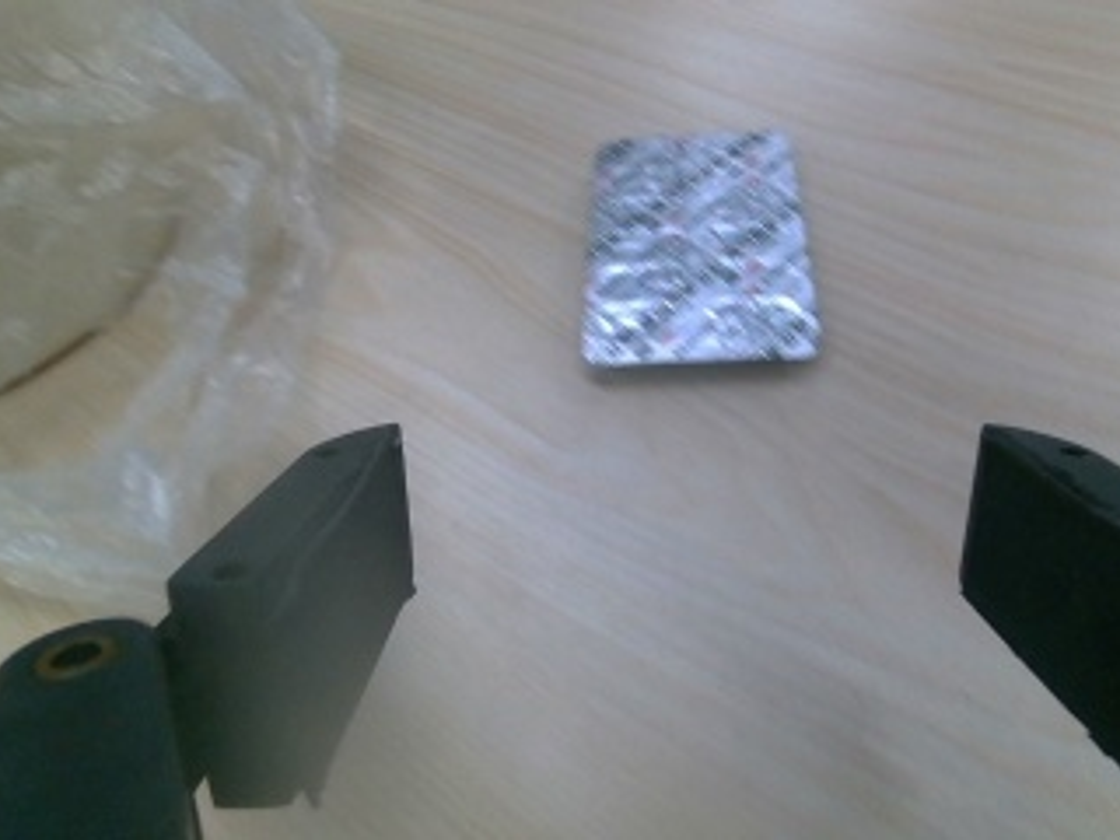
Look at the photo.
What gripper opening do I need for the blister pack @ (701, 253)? 2.3 inches
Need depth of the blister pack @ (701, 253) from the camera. 8.2 inches
